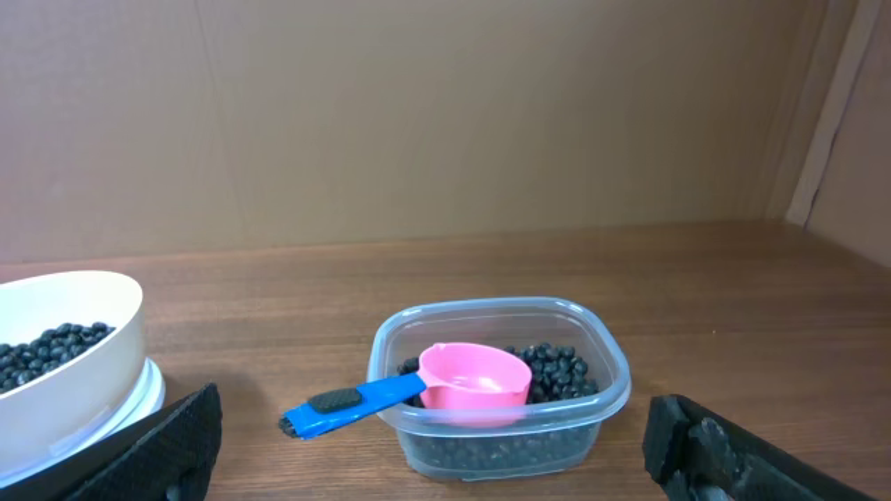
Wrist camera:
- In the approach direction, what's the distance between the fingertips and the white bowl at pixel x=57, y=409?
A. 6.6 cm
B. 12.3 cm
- B
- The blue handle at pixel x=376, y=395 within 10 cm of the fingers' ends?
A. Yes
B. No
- B
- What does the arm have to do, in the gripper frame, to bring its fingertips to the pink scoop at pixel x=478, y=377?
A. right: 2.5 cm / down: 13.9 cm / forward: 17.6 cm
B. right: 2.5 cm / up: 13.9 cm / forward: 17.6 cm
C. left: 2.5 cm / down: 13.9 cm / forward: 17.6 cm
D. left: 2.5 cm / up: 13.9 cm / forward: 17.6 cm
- A
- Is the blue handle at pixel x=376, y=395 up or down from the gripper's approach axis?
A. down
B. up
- A
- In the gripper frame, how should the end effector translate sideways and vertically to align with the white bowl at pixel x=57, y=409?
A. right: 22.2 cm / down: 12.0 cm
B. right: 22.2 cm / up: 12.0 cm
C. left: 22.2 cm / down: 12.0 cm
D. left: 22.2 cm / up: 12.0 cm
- C
